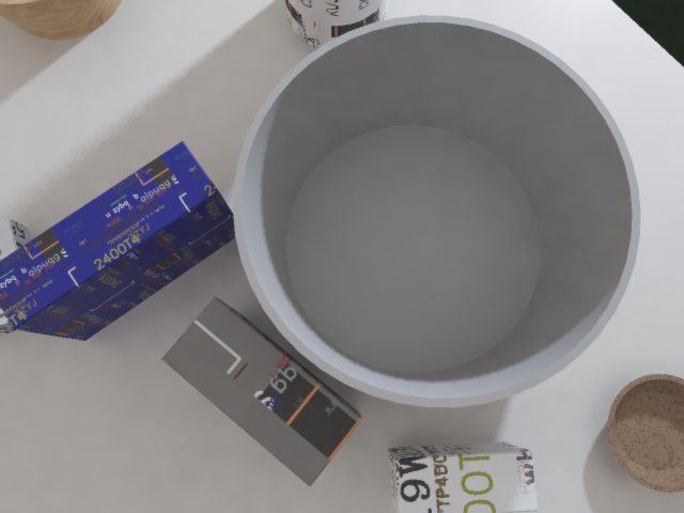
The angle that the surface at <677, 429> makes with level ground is 0 deg.
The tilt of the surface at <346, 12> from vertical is 0 deg.
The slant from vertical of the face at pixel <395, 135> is 90 deg.
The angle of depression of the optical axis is 78 deg.
